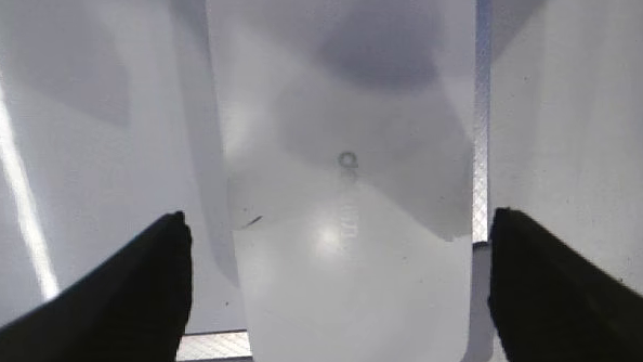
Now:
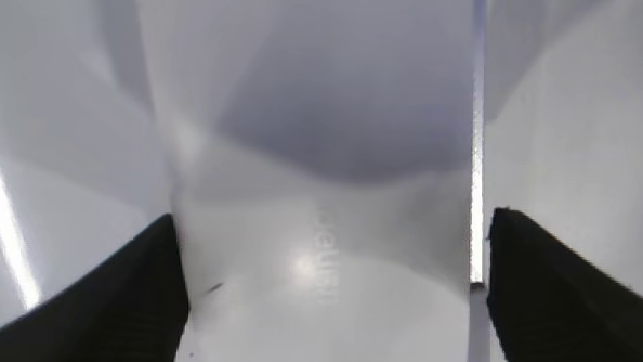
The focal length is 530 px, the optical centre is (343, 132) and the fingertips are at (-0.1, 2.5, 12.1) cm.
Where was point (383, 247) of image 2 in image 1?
[397, 196]
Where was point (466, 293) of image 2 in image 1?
[469, 250]
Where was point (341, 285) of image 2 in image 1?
[361, 230]
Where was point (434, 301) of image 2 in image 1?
[441, 259]
